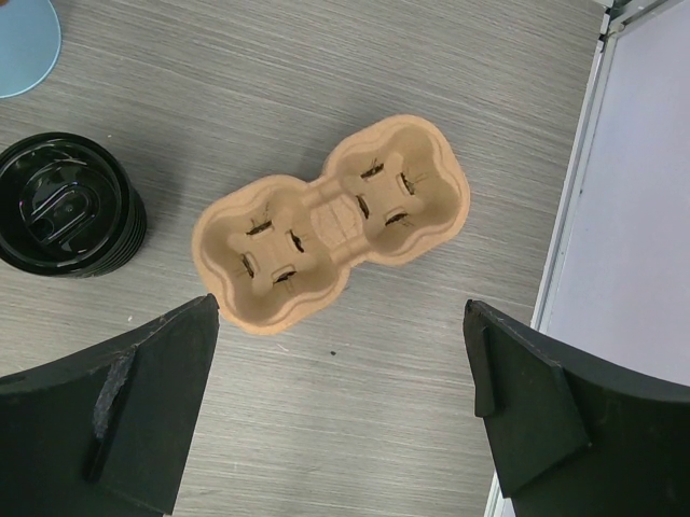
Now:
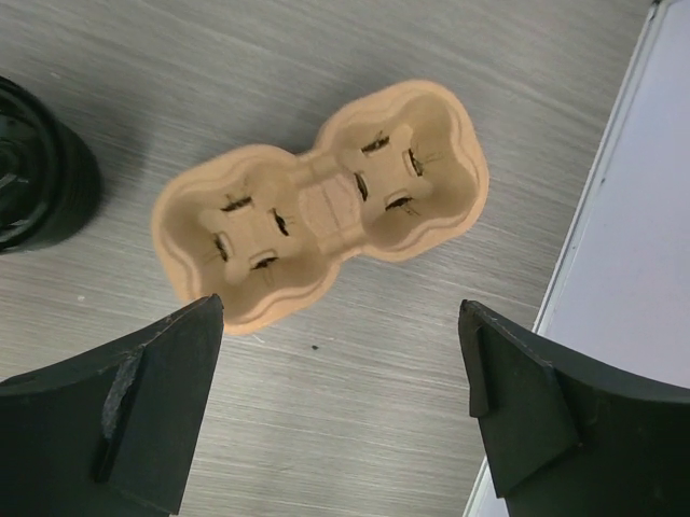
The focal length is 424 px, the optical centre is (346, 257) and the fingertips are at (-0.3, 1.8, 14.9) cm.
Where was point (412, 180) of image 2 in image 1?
[406, 198]
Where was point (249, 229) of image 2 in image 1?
[271, 249]
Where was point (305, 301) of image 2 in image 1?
[321, 303]
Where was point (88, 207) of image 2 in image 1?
[139, 239]
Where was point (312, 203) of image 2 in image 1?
[322, 220]
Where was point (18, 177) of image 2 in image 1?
[90, 214]
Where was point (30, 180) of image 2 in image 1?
[97, 216]
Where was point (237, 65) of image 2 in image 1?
[253, 116]
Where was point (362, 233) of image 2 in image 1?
[366, 243]
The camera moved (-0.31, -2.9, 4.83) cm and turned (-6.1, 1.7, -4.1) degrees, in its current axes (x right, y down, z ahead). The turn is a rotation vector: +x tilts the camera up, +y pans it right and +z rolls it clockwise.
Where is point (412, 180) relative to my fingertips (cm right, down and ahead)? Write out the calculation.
Same point in image 1: (406, 198)
Lens distortion: small
With the camera's turn undone = (406, 198) rotated by (6.1, -1.7, 4.1) degrees = (400, 156)
Shift in y = 156 − 180 = -24 px
Pixels from centre = 156 − 257 = -101 px
Depth = (focal length × move down − pixels from centre × move ahead) / shift = (424 × (-2.9) − (-101) × 4.83) / (-24) = (-1229.6 − (-487.83)) / (-24) = -741.77 / (-24) = 30.9 cm
Right of the camera = (x − centre x) × depth / focal length = (412 − 346) × 30.9 / 424 = 4.8 cm
Down from the camera = (y − centre y) × depth / focal length = (180 − 257) × 30.9 / 424 = -5.6 cm
From the fingertips = (right, down, depth) − fingertips = (4.8, -5.6, 30.9) − (-0.3, 1.8, 14.9) = (5.1, -7.4, 16.0) cm
Would the fingertips close on that exact spot? no
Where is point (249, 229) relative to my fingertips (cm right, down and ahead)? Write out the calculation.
Same point in image 1: (271, 249)
Lens distortion: small
With the camera's turn undone = (271, 249) rotated by (6.1, -1.7, 4.1) degrees = (260, 198)
Shift in y = 198 − 229 = -31 px
Pixels from centre = 198 − 257 = -59 px
Depth = (focal length × move down − pixels from centre × move ahead) / shift = (424 × (-2.9) − (-59) × 4.83) / (-31) = (-1229.6 − (-284.97)) / (-31) = -944.63 / (-31) = 30.5 cm
Right of the camera = (x − centre x) × depth / focal length = (249 − 346) × 30.5 / 424 = -7.0 cm
Down from the camera = (y − centre y) × depth / focal length = (229 − 257) × 30.5 / 424 = -2.0 cm
From the fingertips = (right, down, depth) − fingertips = (-7.0, -2.0, 30.5) − (-0.3, 1.8, 14.9) = (-6.7, -3.8, 15.6) cm
Would the fingertips close on that exact spot? no
